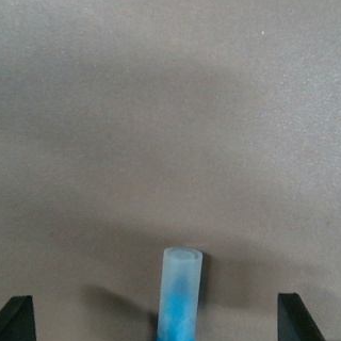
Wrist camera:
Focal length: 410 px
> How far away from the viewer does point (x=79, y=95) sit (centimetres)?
approx. 16.1 centimetres
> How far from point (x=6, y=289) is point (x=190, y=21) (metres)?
approx. 0.133 metres
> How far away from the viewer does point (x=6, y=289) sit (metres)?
approx. 0.178 metres
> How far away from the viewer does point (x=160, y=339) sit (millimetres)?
approx. 165 millimetres
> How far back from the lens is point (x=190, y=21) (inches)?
approx. 6.0 inches
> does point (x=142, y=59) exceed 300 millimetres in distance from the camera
no
